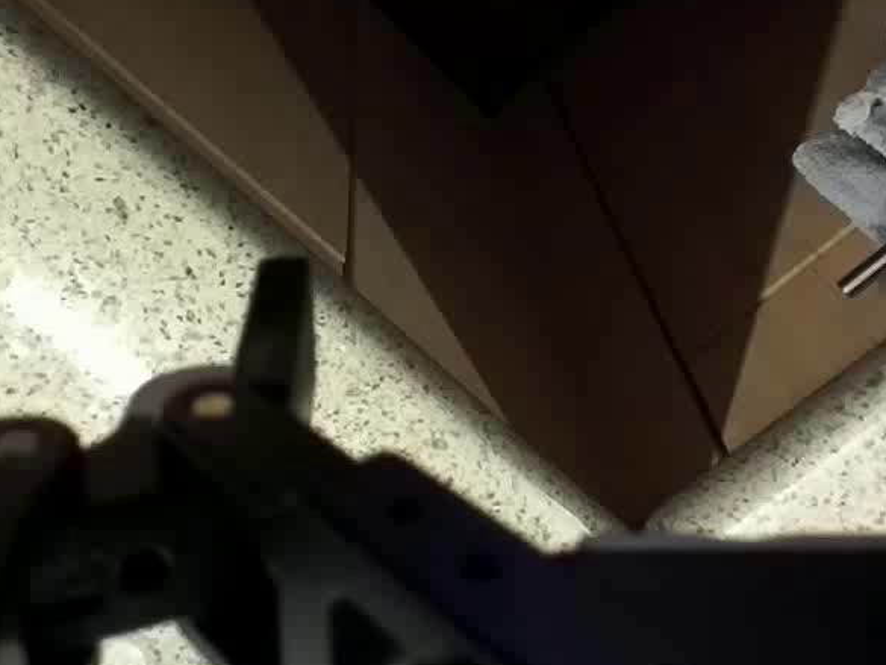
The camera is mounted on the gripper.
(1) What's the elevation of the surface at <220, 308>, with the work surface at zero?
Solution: 0.0cm.
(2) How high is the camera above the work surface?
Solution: 43.1cm.
